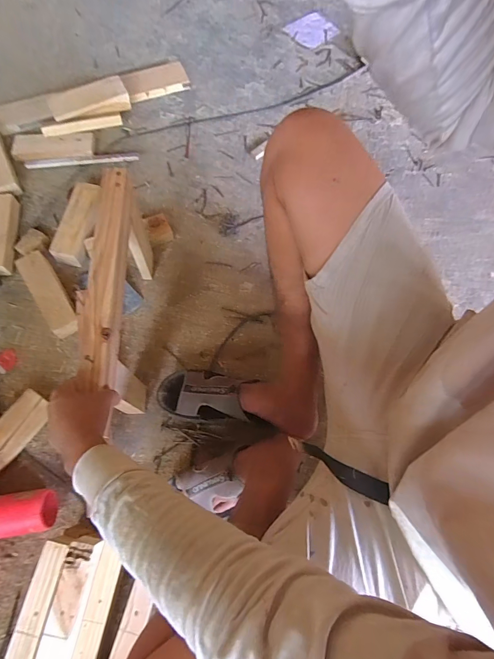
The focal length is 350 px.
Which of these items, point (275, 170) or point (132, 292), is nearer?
point (275, 170)

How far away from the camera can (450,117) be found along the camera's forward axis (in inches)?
11.35

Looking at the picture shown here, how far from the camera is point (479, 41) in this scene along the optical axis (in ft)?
0.796

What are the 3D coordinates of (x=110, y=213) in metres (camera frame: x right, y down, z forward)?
(-0.227, -0.188, 0.588)

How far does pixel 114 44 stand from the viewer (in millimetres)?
1126

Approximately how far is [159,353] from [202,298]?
0.162 m

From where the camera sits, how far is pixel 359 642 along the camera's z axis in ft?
0.591

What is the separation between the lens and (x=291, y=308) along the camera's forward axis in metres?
0.569

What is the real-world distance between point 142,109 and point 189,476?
38.04 inches

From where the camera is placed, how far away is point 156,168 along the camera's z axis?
3.102 ft

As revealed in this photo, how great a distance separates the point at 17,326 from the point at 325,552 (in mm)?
745

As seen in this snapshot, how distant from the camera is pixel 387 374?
17.99 inches

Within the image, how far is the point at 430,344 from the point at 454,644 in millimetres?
342

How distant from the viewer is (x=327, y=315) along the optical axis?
0.488 meters

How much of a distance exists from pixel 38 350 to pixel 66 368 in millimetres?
76

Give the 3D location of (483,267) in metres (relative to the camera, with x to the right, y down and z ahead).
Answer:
(0.577, -0.144, 0.910)

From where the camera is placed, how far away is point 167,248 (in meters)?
0.841

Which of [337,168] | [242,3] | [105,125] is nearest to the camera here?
[337,168]

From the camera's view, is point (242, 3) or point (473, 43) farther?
point (242, 3)

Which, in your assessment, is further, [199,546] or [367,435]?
[367,435]

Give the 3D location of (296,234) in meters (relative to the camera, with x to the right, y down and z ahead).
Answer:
(0.070, -0.135, 0.531)

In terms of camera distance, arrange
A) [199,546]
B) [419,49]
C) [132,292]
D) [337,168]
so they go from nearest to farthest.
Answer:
[419,49], [199,546], [337,168], [132,292]

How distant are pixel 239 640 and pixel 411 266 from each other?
43.2 centimetres
